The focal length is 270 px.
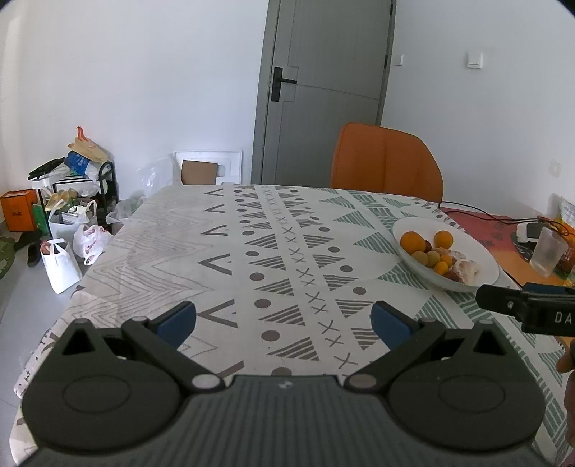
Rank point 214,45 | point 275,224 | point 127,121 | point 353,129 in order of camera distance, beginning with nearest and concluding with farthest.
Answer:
point 275,224
point 353,129
point 214,45
point 127,121

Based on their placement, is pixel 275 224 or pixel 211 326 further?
pixel 275 224

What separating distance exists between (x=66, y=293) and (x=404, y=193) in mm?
1763

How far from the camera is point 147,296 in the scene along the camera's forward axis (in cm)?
27.5

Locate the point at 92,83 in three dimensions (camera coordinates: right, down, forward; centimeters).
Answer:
(-131.5, -106.9, 122.1)

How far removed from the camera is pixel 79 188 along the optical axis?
4.621 feet

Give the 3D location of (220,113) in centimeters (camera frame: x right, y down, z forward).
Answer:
(-41.9, -81.7, 155.2)

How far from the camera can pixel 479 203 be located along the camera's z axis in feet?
3.09

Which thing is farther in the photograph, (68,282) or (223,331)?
(68,282)

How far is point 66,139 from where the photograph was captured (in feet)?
4.45

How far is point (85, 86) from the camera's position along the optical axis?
1.21 metres

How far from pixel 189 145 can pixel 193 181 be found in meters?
0.25

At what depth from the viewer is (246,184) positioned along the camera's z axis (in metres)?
1.81

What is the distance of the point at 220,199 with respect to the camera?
523mm

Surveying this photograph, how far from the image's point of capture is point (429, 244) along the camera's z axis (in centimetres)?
41.1

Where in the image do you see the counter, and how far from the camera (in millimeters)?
(223, 230), 417 millimeters

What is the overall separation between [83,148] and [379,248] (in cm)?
186.2

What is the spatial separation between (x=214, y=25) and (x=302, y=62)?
2.062 ft
